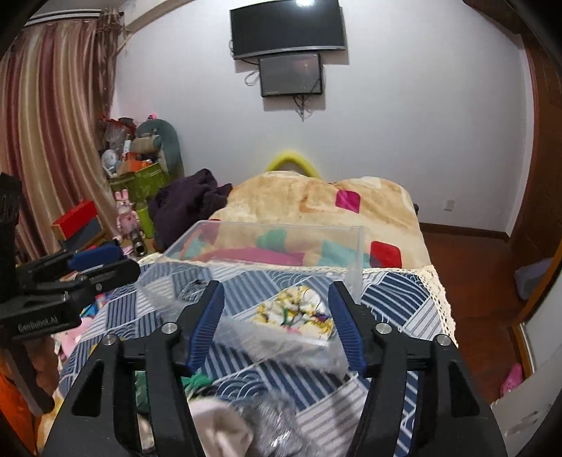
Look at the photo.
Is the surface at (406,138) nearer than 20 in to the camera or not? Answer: no
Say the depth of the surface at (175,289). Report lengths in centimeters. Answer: ~28.7 cm
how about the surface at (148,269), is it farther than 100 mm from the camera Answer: yes
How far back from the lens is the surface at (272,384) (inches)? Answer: ~7.1 in
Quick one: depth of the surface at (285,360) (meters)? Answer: ~0.195 m
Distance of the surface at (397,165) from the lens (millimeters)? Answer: ~1263 mm
